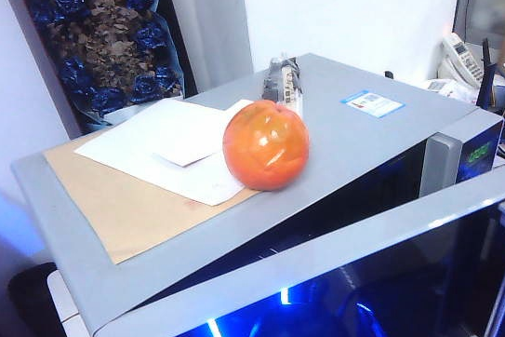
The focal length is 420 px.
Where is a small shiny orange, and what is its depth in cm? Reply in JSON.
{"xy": [265, 139], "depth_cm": 34.3}
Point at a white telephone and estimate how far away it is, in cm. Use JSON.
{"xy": [459, 66], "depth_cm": 103.6}
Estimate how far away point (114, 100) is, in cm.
67.5
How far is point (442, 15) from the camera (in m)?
1.015
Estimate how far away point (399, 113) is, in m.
0.482
